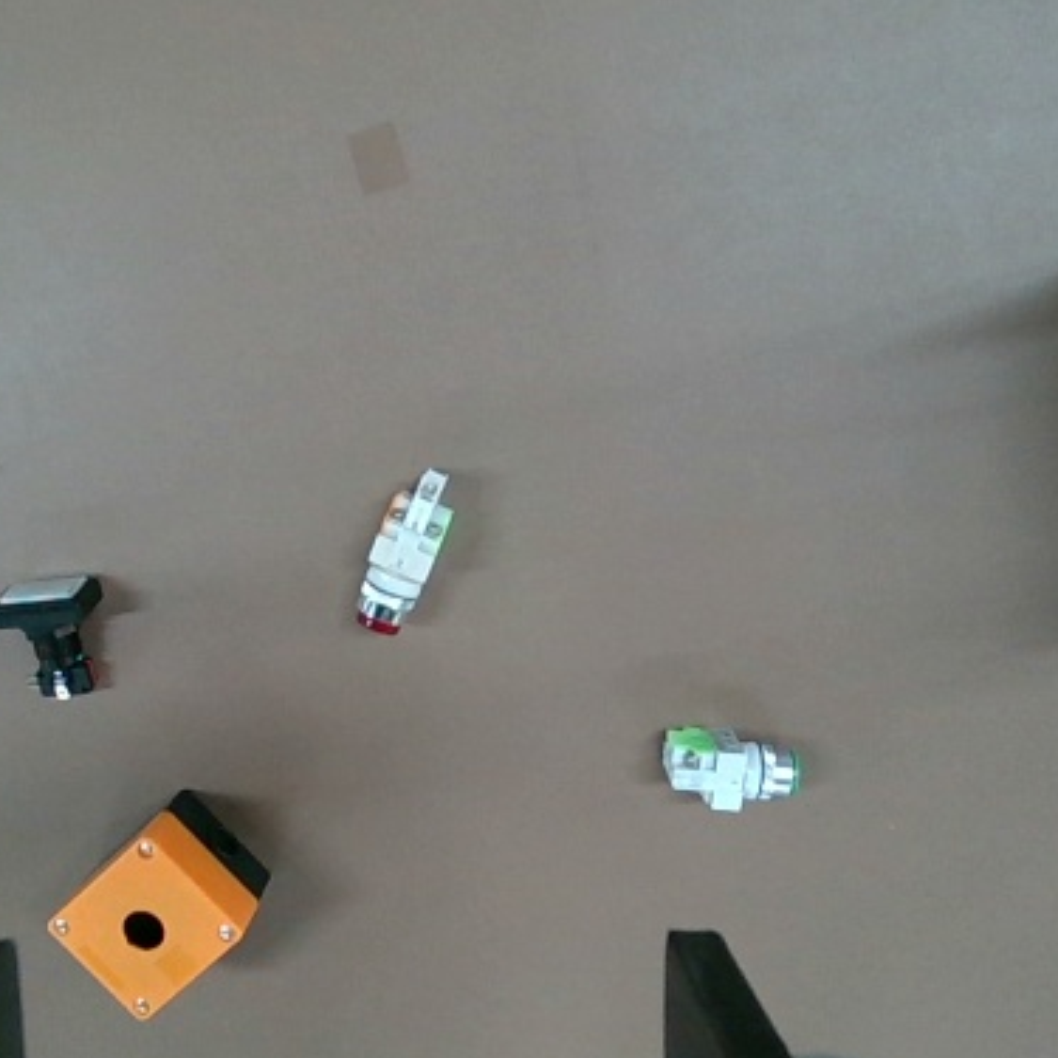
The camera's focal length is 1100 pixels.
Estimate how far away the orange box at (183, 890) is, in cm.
54.2
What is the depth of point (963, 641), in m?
0.542
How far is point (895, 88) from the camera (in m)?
0.499
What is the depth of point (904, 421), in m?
0.526
